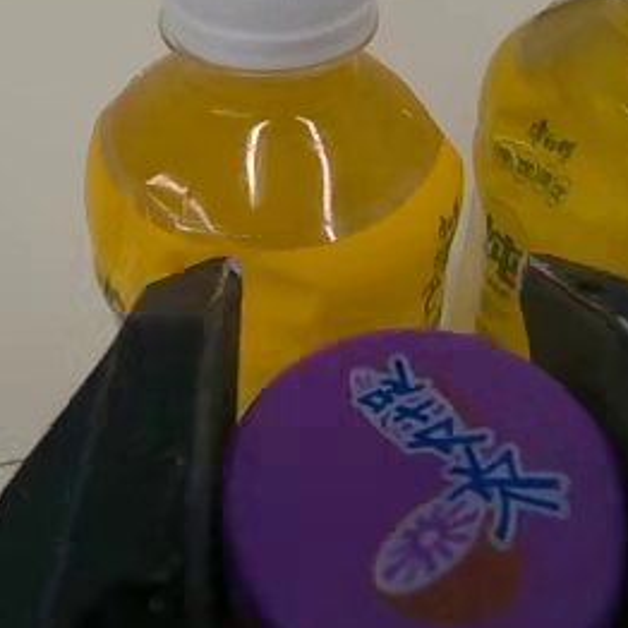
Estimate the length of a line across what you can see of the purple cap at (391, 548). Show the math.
Physical size ≈ 2.7 cm
Edges: (225, 545), (621, 553)
Size in the image = √((621 − 225)² + (553 − 545)²) = 396 px
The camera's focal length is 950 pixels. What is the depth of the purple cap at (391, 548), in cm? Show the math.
Depth = focal length × physical size ÷ size in the image = 950 × 2.7 ÷ 396 = 6.5 cm
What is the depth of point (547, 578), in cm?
6.3
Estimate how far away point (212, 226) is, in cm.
13.5
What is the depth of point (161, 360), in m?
0.074
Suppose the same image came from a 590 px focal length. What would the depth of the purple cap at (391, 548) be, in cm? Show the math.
Depth = focal length × physical size ÷ size in the image = 590 × 2.7 ÷ 396 = 4.0 cm
